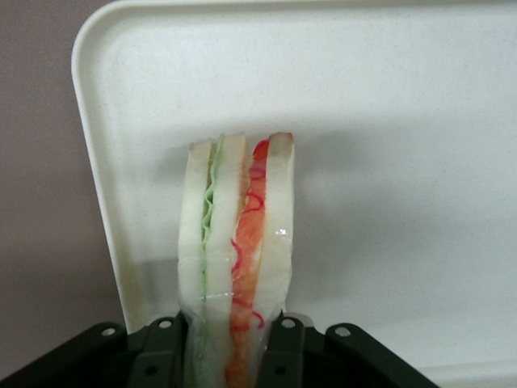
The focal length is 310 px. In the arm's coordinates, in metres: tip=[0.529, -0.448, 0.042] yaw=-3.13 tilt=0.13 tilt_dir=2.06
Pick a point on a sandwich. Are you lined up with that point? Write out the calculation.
Sandwich: pixel (236, 259)
Where the gripper would land: (237, 298)
Gap right in the picture ≈ 0.000 m
Gap up in the picture ≈ 0.040 m
Picture right, in the arm's axes = (cos(yaw), sin(yaw)) = (cos(-3.13), sin(-3.13)) = (-1.000, -0.012)
Picture up, in the arm's axes = (-sin(yaw), cos(yaw)) = (0.012, -1.000)
Move = gap right * picture right + gap up * picture up = 0.000 * (-1.000, -0.012) + 0.040 * (0.012, -1.000) = (0.000, -0.040) m
New position = tip + move = (0.529, -0.448) + (0.000, -0.040) = (0.529, -0.488) m
Length of the move = sqrt(0.000^2 + (-0.040)^2) = 0.040 m
Lined up (within 0.02 m)? 0.040 >= 0.02, so no
